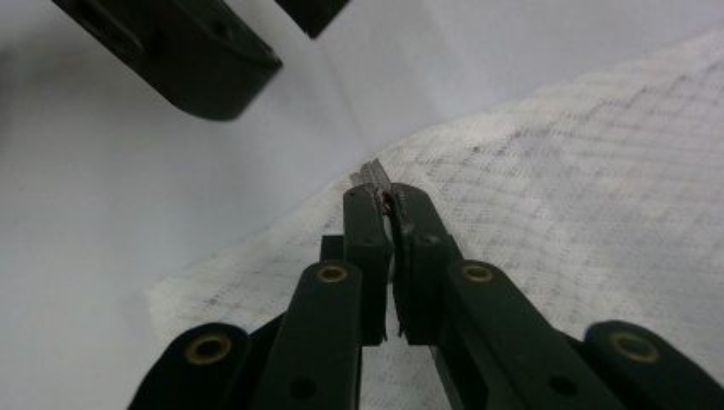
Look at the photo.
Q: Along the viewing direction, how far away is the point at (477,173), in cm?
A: 11.9 centimeters
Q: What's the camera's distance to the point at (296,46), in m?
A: 0.157 meters
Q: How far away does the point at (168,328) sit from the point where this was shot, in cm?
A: 12.2 centimeters
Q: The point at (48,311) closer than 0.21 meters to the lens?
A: yep
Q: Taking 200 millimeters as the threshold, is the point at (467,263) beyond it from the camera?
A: nope
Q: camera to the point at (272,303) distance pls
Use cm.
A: 11.4 centimeters
